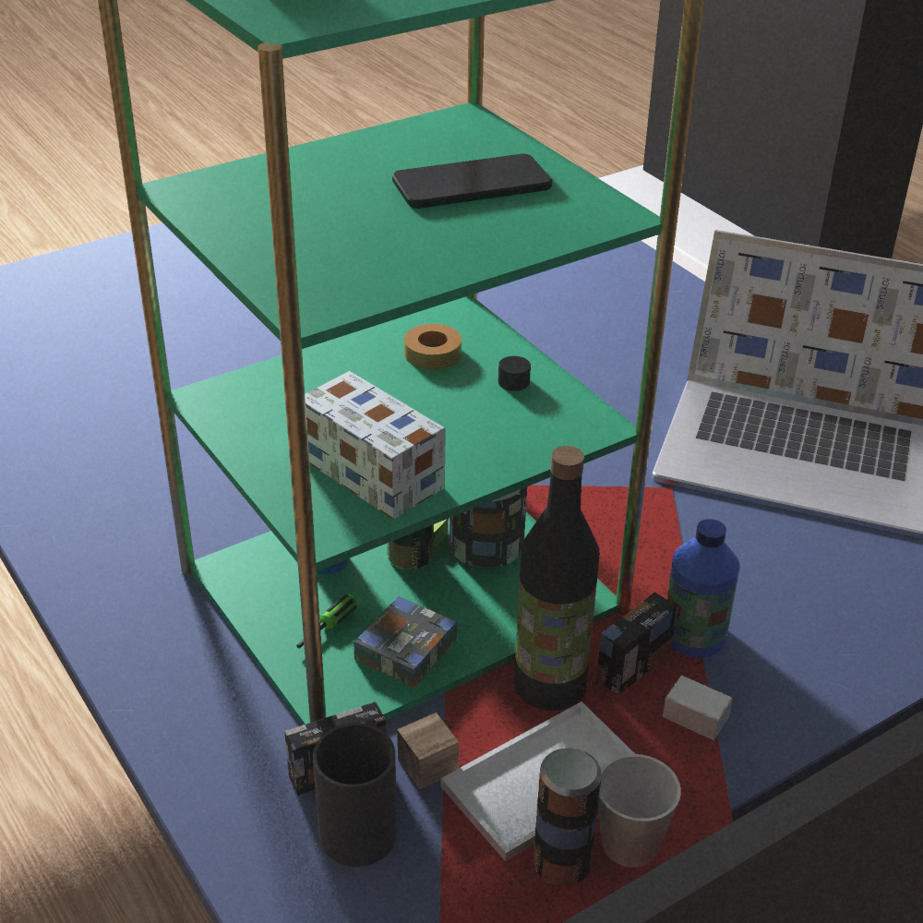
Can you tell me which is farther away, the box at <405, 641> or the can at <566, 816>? box
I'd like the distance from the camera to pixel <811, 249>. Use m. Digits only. 1.8
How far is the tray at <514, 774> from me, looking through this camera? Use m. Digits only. 1.3
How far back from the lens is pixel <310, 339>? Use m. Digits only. 1.1
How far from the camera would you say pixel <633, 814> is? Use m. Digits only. 1.3
